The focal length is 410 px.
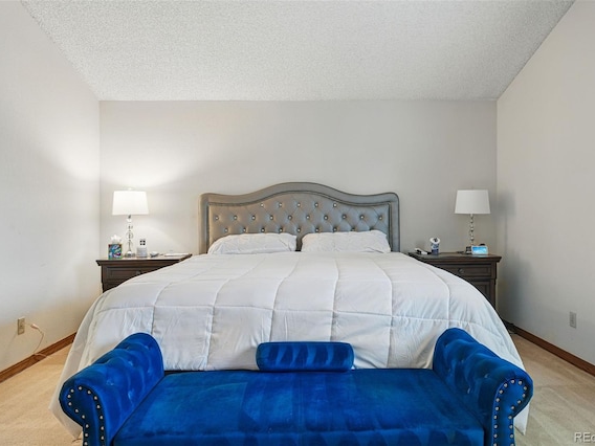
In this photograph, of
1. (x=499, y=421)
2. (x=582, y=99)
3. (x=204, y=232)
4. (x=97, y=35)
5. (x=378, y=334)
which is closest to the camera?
(x=499, y=421)

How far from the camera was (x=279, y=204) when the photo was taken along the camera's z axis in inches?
168

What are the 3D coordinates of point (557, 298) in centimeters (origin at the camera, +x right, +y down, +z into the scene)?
(206, 60, 319)

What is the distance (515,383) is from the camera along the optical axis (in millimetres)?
1319

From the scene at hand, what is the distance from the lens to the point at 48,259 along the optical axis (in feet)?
11.4

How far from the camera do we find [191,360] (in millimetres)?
1849

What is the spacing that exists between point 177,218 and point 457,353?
3409mm

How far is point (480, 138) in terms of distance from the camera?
431cm

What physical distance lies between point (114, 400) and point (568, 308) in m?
3.15

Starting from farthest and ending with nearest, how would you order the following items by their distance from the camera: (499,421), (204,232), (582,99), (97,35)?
(204,232) > (97,35) > (582,99) > (499,421)

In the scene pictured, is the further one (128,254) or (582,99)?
(128,254)

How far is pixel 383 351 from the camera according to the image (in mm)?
1825

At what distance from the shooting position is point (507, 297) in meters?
4.08

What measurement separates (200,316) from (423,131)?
3.33 metres

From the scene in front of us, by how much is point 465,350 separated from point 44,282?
3.30m

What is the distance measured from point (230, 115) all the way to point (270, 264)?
2.17m

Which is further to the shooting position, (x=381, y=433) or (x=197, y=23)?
(x=197, y=23)

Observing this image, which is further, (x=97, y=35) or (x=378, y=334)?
(x=97, y=35)

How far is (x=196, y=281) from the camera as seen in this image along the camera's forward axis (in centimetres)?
215

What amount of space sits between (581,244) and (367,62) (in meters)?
2.33

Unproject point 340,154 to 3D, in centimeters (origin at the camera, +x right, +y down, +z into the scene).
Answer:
(46, -73, 433)

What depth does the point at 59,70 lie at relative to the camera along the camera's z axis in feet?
11.9

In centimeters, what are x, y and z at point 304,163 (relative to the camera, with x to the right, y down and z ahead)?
(7, -63, 434)
